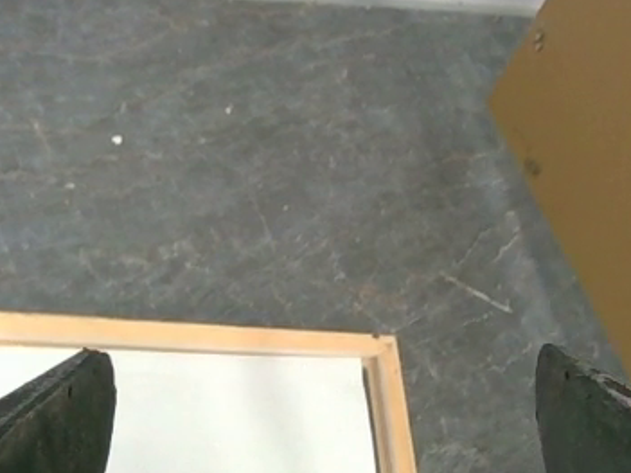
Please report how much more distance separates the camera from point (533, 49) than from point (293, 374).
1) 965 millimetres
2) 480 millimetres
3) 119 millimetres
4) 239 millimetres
3

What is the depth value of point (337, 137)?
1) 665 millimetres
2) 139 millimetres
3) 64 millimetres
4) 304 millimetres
1

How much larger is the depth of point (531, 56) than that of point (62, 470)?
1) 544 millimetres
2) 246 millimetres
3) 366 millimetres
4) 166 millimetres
1

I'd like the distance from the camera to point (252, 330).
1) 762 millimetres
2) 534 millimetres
2

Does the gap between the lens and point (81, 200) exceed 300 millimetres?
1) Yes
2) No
1

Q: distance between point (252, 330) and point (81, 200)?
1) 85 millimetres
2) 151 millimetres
2

